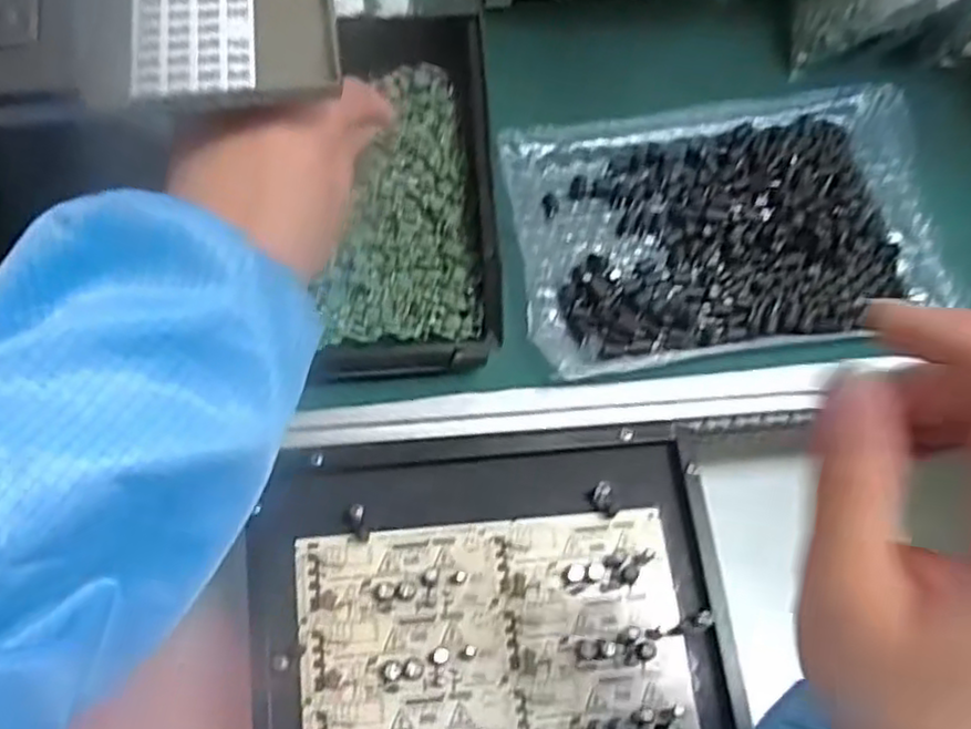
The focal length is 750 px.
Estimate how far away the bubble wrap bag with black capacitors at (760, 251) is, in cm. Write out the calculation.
Edge pixels: (522, 262), (921, 198)
Real size ≈ 25.7 cm
Apparent size = √((921 - 522)² + (262 - 198)²) = 404 px
Distance = focal length · real size / apparent size = 750 · 25.7 / 404 = 47.7 cm
